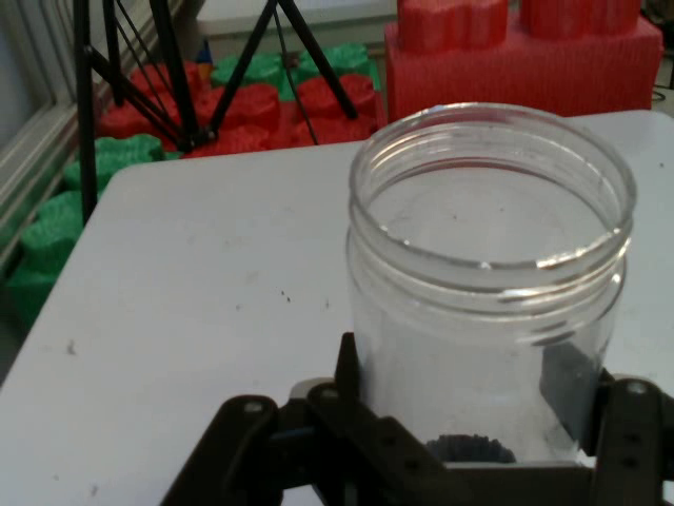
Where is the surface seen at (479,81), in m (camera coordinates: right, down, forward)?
(0.167, -0.201, 0.749)

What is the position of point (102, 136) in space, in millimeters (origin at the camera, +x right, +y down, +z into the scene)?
(-347, -174, 953)

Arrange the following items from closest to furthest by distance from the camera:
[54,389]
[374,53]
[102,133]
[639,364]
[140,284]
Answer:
1. [639,364]
2. [54,389]
3. [140,284]
4. [102,133]
5. [374,53]

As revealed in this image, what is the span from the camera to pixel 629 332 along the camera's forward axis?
1.411ft

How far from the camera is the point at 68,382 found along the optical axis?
0.446m

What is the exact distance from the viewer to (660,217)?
0.534 meters

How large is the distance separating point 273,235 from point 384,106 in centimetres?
44.5

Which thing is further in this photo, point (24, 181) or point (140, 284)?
point (24, 181)

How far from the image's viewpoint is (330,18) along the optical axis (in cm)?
118.0

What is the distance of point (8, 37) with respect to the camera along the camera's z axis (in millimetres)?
897

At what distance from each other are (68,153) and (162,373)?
1.845 ft

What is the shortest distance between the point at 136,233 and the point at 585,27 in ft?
1.798

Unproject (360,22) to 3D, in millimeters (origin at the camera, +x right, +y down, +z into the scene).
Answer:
(44, -428, 1188)

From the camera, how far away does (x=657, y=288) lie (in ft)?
1.521

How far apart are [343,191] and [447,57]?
22.8 centimetres

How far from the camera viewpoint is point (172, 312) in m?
0.498

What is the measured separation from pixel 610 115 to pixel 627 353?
1.235ft

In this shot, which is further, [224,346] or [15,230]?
[15,230]

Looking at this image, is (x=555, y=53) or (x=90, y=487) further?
(x=555, y=53)

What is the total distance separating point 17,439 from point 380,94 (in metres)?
0.724

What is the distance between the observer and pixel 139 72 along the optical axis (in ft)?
3.737

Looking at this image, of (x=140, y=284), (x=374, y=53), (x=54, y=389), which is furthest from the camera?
(x=374, y=53)

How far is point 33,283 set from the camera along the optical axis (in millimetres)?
720
